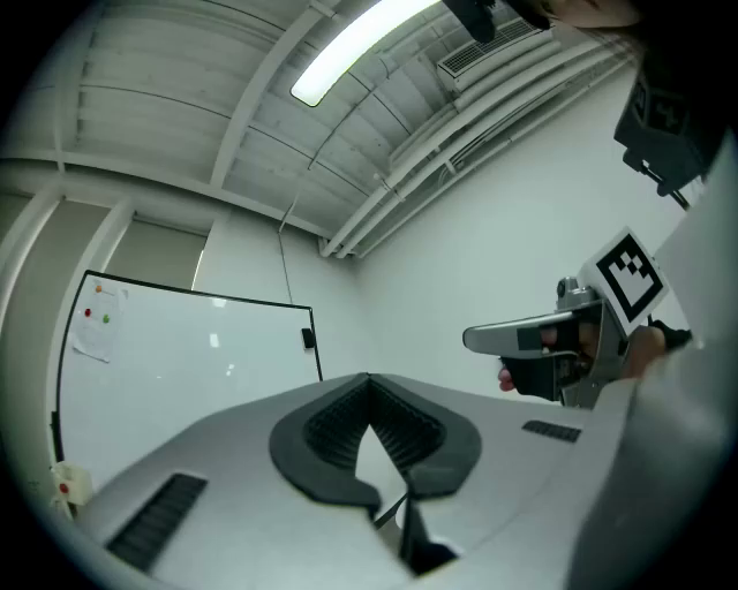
The distance from the camera to point (240,279) is one hundred ten centimetres.
As for point (495,376) and point (338,255), the farther away is point (338,255).
Of point (234,342) and point (439,322), the camera is closer to point (234,342).
Along the camera's viewing axis, point (464,225) is one hundred forty-one centimetres out.
In camera coordinates, point (326,335) has a depth of one hundred forty-three centimetres.
distance from point (495,376) to point (464,225) is roughly one hundred twenty-nine centimetres
The distance from point (240,279) to point (338,255) is one hundred seven centimetres.
